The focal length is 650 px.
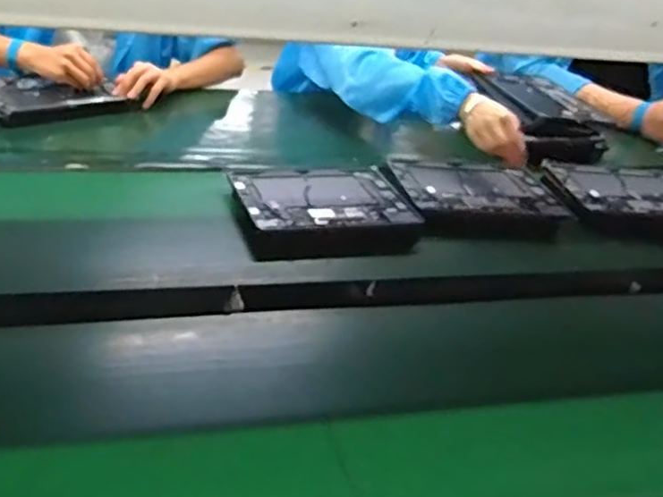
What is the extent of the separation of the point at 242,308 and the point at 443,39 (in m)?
0.525

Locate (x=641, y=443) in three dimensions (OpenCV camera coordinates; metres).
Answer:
(0.303, 0.196, 0.745)

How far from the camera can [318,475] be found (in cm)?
60.9

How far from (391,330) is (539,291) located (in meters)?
0.249

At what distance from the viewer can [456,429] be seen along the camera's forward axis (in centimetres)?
70.1

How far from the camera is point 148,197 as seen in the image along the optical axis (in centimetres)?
94.4

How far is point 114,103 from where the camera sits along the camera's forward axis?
3.816 feet

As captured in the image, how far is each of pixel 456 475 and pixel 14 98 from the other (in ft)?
3.076

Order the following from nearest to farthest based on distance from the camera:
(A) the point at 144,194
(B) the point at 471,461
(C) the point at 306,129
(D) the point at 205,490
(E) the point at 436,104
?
1. (D) the point at 205,490
2. (B) the point at 471,461
3. (A) the point at 144,194
4. (E) the point at 436,104
5. (C) the point at 306,129

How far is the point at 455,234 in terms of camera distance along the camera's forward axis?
1.014 m

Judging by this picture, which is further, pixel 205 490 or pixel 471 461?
pixel 471 461

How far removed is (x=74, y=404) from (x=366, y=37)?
0.566 meters

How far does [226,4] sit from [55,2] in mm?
68

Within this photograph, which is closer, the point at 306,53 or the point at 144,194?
the point at 144,194

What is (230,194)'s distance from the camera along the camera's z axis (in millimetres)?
961

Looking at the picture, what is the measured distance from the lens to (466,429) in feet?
2.309

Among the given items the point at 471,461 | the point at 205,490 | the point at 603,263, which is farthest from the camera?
the point at 603,263

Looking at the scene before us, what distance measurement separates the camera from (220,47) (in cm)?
140.4

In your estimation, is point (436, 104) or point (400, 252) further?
point (436, 104)

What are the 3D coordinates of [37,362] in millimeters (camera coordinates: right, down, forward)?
(-331, 129, 693)

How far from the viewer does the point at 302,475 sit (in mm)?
602

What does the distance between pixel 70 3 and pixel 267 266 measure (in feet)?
2.085

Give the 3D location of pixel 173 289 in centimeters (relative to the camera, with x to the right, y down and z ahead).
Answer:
(-19.1, 4.8, 76.3)
